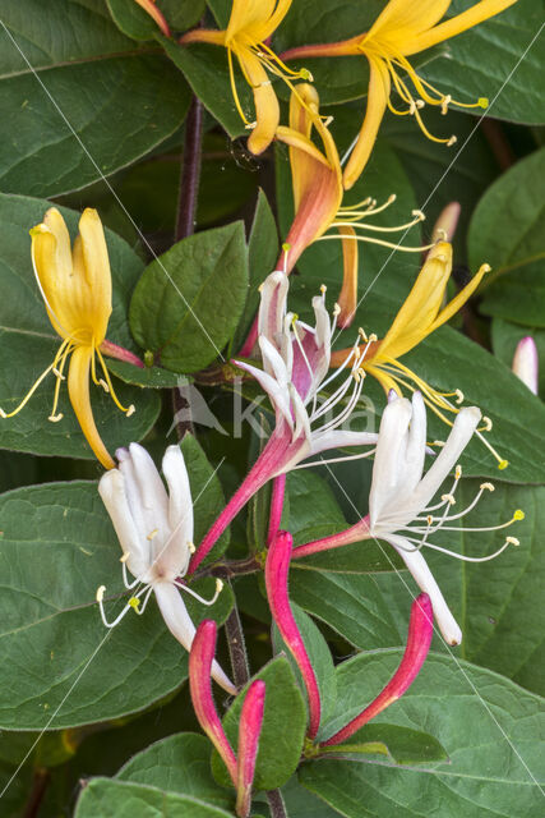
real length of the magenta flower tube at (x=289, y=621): 2.7 centimeters
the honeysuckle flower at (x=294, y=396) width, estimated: 2.2 centimeters
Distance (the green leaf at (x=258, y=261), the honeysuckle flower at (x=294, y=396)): 4.2 centimeters
